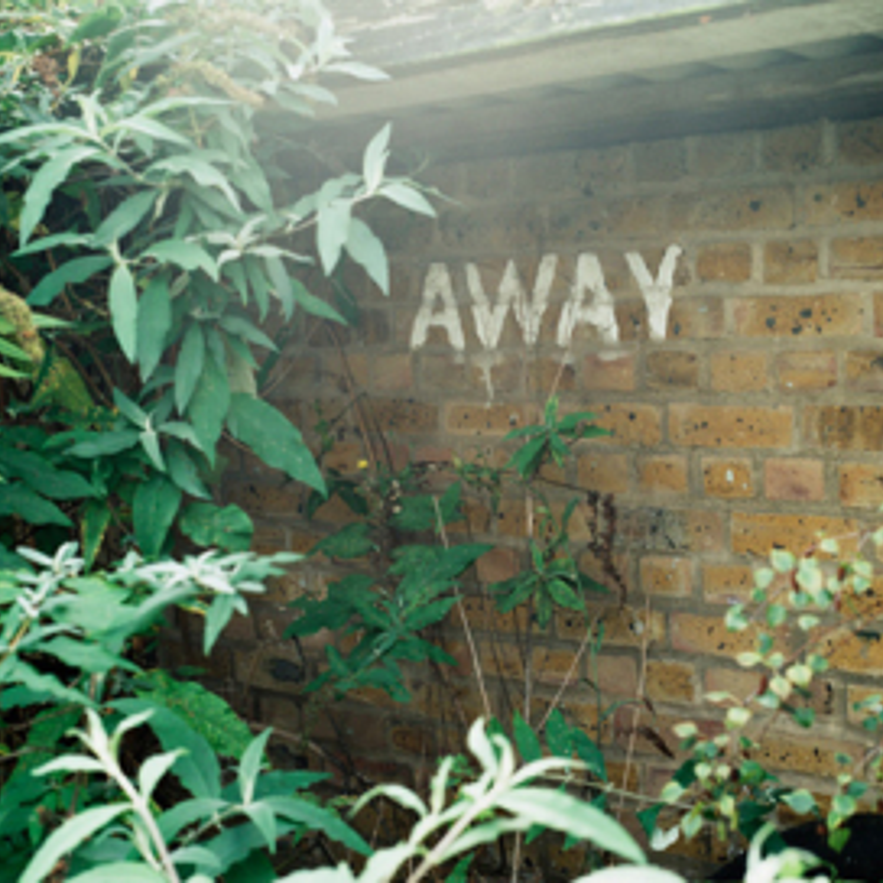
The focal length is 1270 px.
- Tell me how long the word away @ <534, 310> is, end to end. (Unit: m)
- 0.41 meters
- Now determine: the red brick @ <871, 199> or the green leaf @ <572, 819>, which is farther from the camera?
- The red brick
- From the red brick @ <871, 199>, how far is the word away @ <534, 310> (m)?
- 0.57 meters
- what is distance of the word away @ <534, 310> to the camera
(Unit: m)
- 2.11 meters
